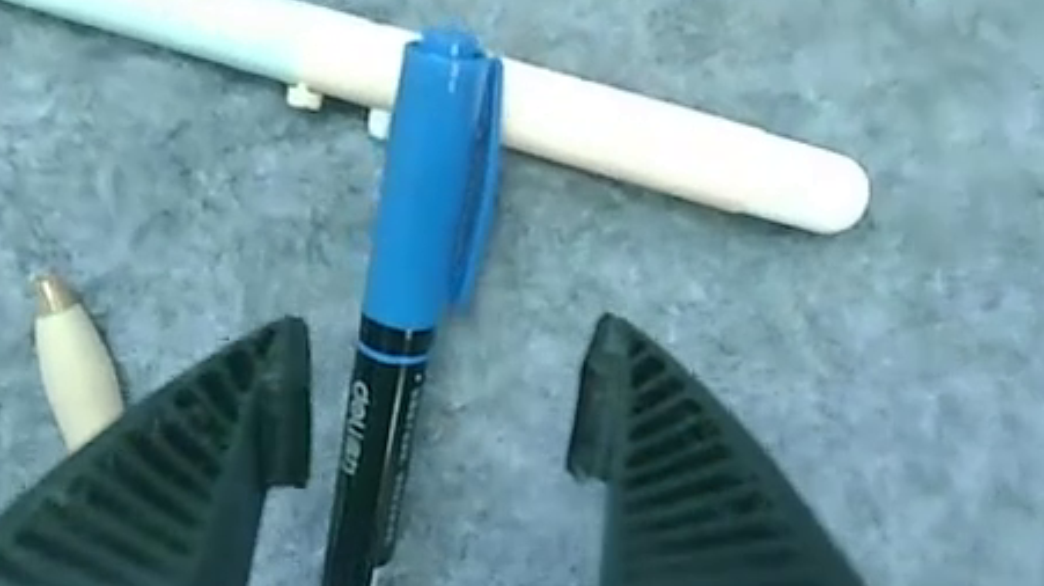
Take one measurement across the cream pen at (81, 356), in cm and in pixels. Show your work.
Real size ≈ 1.0 cm
Endpoints: (41, 366), (108, 350)
Apparent size = sqrt((108 - 41)^2 + (366 - 350)^2) = 69 px
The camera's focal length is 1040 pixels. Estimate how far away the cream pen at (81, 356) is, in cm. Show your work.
Distance from the camera = focal length * real size / apparent size = 1040 * 1.0 / 69 = 15.1 cm
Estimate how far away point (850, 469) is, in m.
0.15
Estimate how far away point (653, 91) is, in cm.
15.1
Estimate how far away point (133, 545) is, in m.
0.09
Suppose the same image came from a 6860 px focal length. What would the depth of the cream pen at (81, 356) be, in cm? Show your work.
Distance from the camera = focal length * real size / apparent size = 6860 * 1.0 / 69 = 99.4 cm
